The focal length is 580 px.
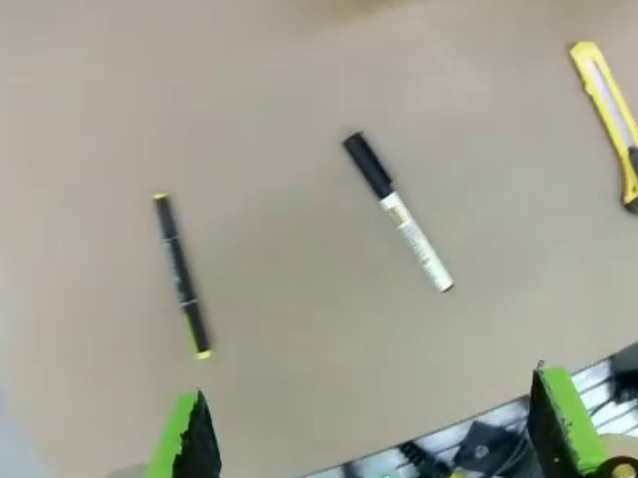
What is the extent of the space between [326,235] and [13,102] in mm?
275

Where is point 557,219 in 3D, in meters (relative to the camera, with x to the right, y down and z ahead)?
(0.185, -0.015, 0.425)

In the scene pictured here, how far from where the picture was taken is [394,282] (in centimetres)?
43.9

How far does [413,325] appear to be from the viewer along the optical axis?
0.447m

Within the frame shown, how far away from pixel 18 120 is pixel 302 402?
327 millimetres

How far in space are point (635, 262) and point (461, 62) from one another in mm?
220

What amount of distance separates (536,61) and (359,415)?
0.315m

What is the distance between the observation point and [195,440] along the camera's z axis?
0.126m

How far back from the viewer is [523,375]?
0.455 meters

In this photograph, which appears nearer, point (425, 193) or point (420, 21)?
point (420, 21)

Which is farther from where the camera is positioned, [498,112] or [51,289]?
[51,289]

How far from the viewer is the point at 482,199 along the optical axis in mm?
423

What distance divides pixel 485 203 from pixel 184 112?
0.773ft

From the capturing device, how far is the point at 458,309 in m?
0.443

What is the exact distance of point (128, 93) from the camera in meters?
0.411

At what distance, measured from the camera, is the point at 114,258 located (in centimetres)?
44.1

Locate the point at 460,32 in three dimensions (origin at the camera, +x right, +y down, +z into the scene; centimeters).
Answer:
(10.3, -15.1, 39.5)

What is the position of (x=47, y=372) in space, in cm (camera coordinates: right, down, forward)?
(-24.2, 11.9, 46.7)

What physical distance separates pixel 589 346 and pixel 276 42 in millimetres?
353

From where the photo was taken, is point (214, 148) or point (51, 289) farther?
point (51, 289)

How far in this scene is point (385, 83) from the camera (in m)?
0.405
